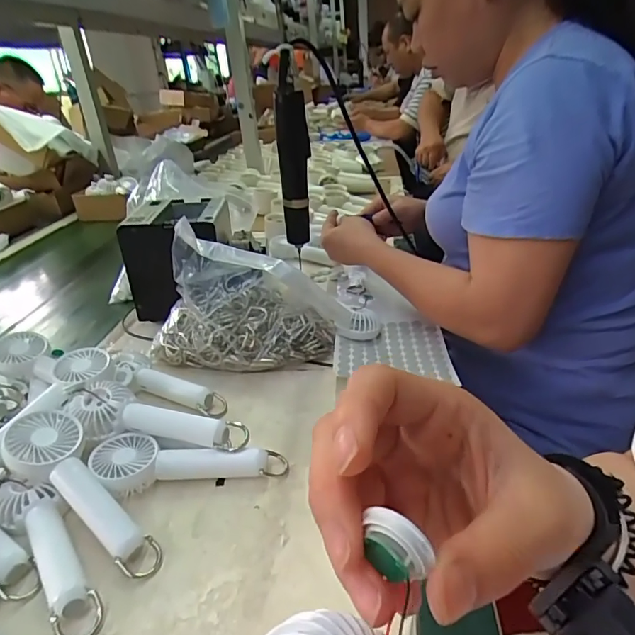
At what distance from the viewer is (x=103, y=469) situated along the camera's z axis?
0.387m

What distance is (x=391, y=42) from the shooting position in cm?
202.6

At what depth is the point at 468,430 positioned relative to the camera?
165mm

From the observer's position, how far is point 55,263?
1073mm

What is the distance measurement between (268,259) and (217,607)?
0.332m

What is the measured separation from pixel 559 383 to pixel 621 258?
0.524 ft

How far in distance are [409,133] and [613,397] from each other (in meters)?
1.629

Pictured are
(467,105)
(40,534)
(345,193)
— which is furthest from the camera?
(467,105)

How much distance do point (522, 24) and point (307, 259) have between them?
0.449 m

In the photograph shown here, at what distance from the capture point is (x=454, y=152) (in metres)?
1.496

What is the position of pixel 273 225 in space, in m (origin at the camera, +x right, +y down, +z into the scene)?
(-0.084, -0.178, 0.903)

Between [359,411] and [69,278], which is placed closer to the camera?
[359,411]

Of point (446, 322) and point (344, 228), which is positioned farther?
point (344, 228)

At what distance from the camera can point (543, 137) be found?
17.88 inches

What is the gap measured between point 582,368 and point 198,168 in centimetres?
137.7

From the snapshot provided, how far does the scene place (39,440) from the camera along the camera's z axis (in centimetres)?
37.7

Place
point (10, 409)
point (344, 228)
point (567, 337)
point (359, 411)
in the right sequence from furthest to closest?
point (344, 228) > point (567, 337) > point (10, 409) > point (359, 411)

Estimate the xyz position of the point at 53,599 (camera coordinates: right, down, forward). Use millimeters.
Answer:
(-173, 185, 308)

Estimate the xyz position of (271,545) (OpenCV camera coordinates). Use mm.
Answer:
(-34, 172, 353)

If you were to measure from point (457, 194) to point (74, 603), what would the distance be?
53.9cm

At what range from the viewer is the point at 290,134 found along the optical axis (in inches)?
22.76

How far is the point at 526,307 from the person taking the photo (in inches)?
19.49

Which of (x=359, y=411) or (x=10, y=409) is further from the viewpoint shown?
(x=10, y=409)
